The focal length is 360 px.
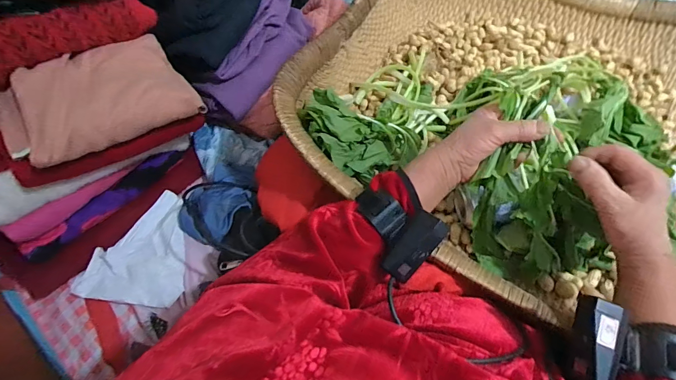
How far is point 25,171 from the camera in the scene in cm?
47.1

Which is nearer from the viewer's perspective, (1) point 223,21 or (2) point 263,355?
(2) point 263,355

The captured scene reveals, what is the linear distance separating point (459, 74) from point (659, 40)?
0.348 metres

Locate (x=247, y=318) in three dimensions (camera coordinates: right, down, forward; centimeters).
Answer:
(-6.8, 9.6, 27.0)

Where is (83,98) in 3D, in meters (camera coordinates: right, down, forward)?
(-0.347, -0.125, 0.492)

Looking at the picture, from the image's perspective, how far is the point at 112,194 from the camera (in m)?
0.587

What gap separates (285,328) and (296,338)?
0.011 metres

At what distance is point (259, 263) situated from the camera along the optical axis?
0.344 m

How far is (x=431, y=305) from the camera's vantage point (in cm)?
37.5

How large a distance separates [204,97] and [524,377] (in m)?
0.592

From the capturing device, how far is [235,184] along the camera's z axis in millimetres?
570

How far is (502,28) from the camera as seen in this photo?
25.98 inches

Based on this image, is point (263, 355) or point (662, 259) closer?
point (263, 355)

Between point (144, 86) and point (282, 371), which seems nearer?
point (282, 371)

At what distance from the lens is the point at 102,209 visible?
23.13 inches

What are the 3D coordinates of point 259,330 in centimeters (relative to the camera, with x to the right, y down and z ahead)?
(-5.7, 10.2, 26.2)

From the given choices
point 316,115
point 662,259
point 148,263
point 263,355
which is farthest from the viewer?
point 148,263

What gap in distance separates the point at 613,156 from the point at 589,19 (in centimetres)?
45.0

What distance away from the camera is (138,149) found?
534mm

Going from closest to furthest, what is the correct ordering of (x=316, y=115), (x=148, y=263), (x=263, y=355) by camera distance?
(x=263, y=355)
(x=316, y=115)
(x=148, y=263)

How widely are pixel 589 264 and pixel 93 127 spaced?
655 mm

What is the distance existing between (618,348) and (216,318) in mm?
319

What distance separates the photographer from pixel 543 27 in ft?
2.175
